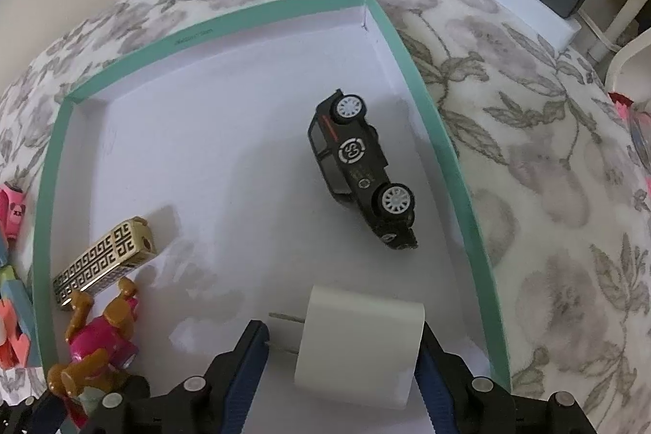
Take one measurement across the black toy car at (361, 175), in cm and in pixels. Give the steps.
True span ~ 2.5 cm
Endpoints: (330, 193), (387, 162)
Span in the image = sqrt((387 - 330)**2 + (193 - 162)**2) = 65 px
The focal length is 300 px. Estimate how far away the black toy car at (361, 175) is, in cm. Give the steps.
Distance = focal length * true span / span in the image = 300 * 2.5 / 65 = 11.5 cm
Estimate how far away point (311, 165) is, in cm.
14.2
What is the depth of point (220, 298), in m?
0.131
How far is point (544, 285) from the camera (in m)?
0.131
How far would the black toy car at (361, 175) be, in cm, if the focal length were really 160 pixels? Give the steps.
Distance = focal length * true span / span in the image = 160 * 2.5 / 65 = 6.2 cm
